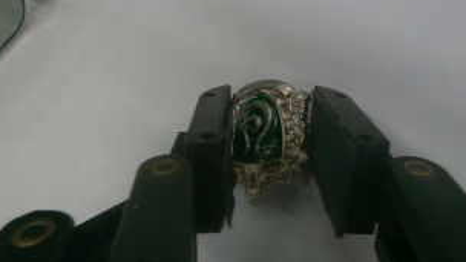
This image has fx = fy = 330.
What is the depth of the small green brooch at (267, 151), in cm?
9.3
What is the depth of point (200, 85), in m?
0.127
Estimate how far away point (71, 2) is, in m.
0.144
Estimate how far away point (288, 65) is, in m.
0.127
